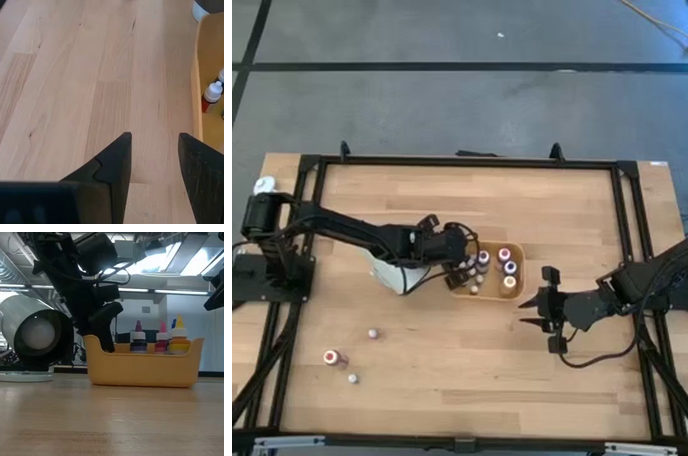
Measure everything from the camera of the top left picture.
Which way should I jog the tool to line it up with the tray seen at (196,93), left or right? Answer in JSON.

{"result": "right"}

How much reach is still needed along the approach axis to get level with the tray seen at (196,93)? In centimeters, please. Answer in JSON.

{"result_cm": 10.6}

